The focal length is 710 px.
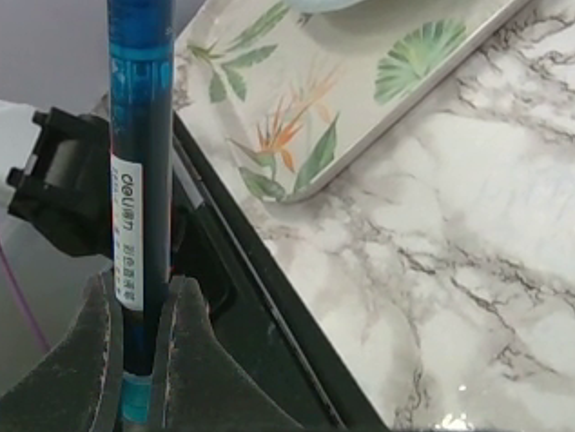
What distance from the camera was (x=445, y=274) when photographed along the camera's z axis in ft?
1.311

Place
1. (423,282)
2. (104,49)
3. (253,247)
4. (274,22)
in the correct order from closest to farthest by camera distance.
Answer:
(423,282) → (253,247) → (274,22) → (104,49)

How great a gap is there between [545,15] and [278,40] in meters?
0.228

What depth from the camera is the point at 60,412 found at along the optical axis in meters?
0.076

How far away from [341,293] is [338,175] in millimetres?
88

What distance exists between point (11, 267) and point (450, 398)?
1.813 feet

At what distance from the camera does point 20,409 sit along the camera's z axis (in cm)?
7.7

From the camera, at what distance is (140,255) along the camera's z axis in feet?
0.379

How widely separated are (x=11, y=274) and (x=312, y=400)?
0.432 meters

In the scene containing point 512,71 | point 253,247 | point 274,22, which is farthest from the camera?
point 274,22

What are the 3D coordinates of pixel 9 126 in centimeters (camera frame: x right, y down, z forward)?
(-18.7, -6.1, 45.9)

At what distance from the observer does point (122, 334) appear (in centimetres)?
10.5

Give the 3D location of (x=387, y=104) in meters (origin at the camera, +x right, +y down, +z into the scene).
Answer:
(0.064, -0.073, 0.481)

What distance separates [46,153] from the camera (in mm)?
466

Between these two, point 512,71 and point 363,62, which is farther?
point 363,62

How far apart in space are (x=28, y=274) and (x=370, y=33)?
436mm

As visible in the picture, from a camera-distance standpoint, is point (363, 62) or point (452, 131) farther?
point (363, 62)

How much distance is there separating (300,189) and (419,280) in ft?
0.359

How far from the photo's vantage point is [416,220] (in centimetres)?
42.9

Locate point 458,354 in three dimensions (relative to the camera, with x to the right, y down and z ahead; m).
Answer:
(0.084, 0.069, 0.374)

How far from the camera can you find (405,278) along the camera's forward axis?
16.33 inches

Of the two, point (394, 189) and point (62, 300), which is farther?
point (62, 300)

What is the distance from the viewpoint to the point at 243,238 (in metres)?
0.523
